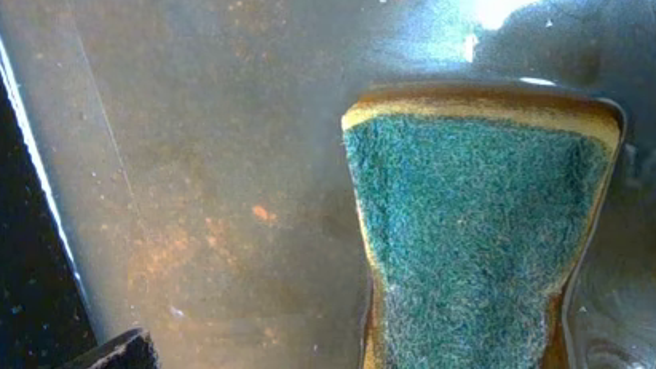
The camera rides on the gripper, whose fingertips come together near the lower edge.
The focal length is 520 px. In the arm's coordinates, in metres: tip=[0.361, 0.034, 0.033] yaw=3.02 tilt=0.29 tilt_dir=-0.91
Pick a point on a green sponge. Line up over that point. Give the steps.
Green sponge: pixel (473, 235)
Spot straight below the gripper: (416, 325)
Offset right in the picture ≈ 0.012 m
Offset up in the picture ≈ 0.020 m
Picture right, in the arm's axes = (cos(yaw), sin(yaw)) = (cos(3.02), sin(3.02)) = (-0.993, 0.121)
Picture up, in the arm's axes = (-sin(yaw), cos(yaw)) = (-0.121, -0.993)
Move = offset right * picture right + offset up * picture up = 0.012 * (-0.993, 0.121) + 0.020 * (-0.121, -0.993) = (-0.014, -0.018) m
Goal = tip + move = (0.361, 0.034) + (-0.014, -0.018) = (0.347, 0.016) m
Distance to move = sqrt((-0.014)^2 + (-0.018)^2) = 0.023 m
Lined up already (within 0.02 m)? 0.023 >= 0.02, so no
